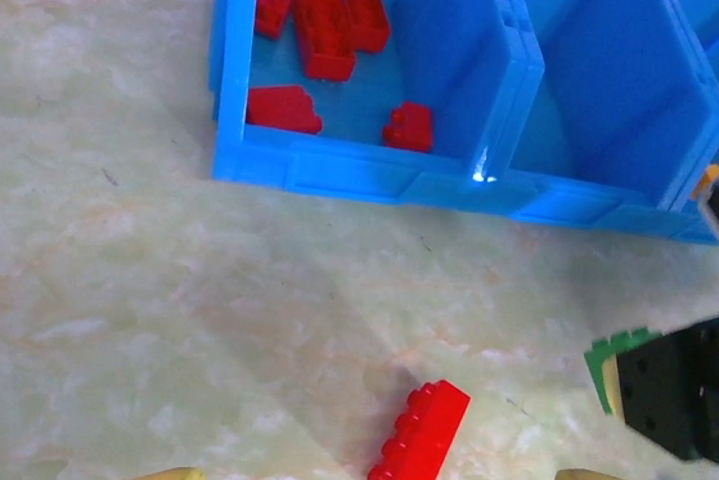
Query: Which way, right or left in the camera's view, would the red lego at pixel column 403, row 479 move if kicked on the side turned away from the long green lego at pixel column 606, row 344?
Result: Right
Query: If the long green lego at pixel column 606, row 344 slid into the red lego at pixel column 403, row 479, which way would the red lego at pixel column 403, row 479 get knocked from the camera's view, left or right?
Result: Left
